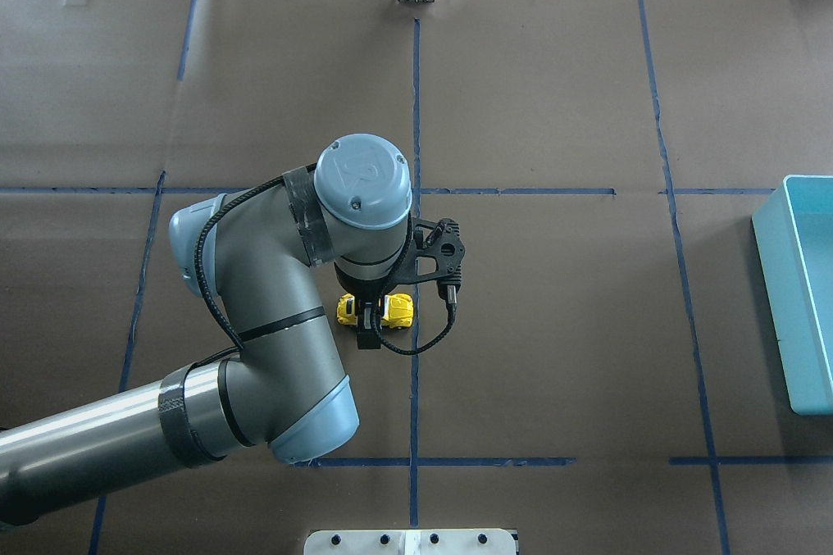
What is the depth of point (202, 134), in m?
0.931
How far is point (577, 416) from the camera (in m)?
0.784
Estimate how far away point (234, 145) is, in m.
0.929
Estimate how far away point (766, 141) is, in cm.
93.7
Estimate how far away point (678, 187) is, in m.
0.902
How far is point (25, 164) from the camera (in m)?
0.906
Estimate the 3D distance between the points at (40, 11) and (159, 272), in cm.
57.2
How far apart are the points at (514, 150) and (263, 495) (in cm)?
62.4
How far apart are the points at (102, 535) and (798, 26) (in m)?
1.346
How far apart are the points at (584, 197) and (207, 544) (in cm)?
71.4
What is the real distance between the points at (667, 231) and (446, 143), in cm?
37.2
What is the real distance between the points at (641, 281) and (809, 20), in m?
0.611
